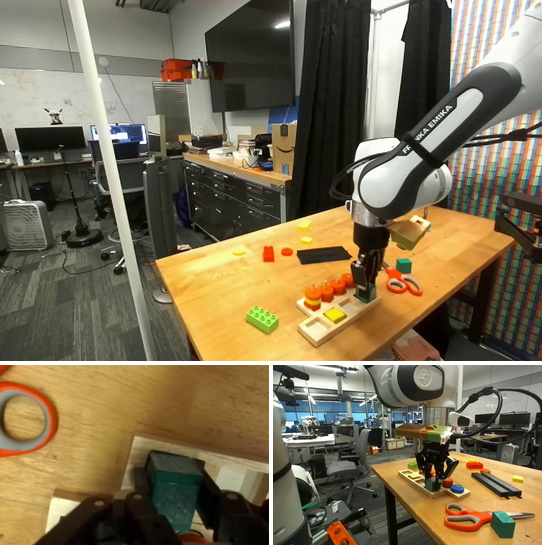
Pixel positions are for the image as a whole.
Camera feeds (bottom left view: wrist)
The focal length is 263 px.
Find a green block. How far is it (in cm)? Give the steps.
Position in the image: (176, 496)
Endpoints: (149, 487), (197, 497)
Size in the image = √((197 - 149)² + (497 - 487)²) = 49 px
Physical size ≈ 2.8 cm
Distance from the camera = focal length × physical size / size in the image = 263 × 2.8 / 49 = 15.0 cm
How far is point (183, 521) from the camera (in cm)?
15.2
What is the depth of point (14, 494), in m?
0.18
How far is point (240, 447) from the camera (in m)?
0.18
